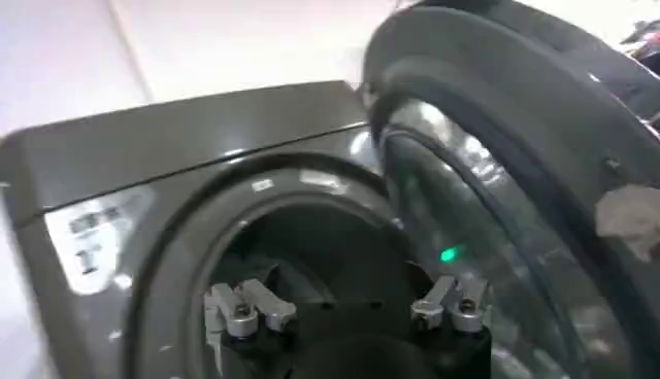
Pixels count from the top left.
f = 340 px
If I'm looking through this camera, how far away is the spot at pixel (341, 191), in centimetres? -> 62 centimetres
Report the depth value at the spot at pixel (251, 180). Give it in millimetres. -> 559 millimetres
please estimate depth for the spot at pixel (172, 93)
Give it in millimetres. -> 1581 millimetres
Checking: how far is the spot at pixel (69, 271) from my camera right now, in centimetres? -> 41 centimetres
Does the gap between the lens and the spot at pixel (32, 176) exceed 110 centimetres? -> No
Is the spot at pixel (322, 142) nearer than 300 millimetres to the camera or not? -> No
